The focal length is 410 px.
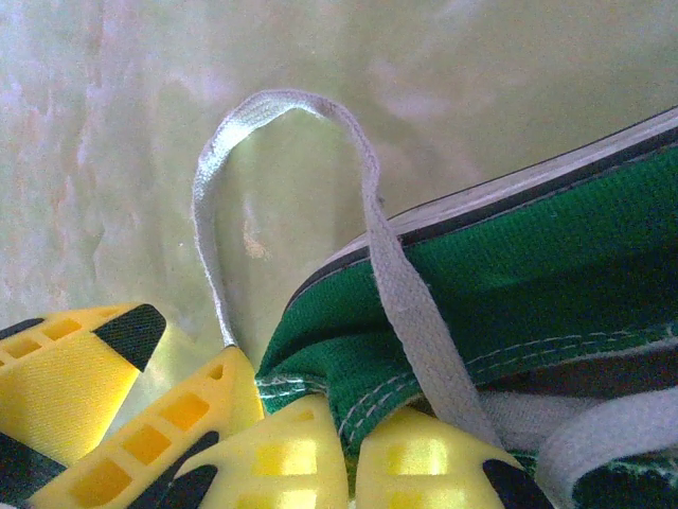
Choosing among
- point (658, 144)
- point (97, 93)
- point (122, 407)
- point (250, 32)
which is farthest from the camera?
point (122, 407)

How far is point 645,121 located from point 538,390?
0.192 ft

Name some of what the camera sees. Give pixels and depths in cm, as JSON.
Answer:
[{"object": "small green canvas sneaker", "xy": [550, 265], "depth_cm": 7.5}]

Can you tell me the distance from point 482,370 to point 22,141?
0.210m

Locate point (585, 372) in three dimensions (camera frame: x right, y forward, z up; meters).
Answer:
(0.052, 0.088, -0.025)

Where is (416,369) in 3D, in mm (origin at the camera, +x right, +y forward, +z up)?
(14, 77, -21)

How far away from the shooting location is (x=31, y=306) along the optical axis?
0.721ft

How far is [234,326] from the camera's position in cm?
14.6

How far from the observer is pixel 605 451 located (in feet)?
0.245

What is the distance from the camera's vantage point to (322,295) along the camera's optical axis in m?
0.088

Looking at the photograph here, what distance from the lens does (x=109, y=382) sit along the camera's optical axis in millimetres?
148

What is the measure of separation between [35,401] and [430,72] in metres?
0.148

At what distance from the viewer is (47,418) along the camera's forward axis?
13.1cm

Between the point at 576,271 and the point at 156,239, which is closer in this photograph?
the point at 576,271

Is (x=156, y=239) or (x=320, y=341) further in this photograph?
(x=156, y=239)

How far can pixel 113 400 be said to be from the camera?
0.150 metres

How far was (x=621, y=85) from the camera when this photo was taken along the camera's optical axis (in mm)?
77

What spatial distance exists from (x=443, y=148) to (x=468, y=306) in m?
0.037
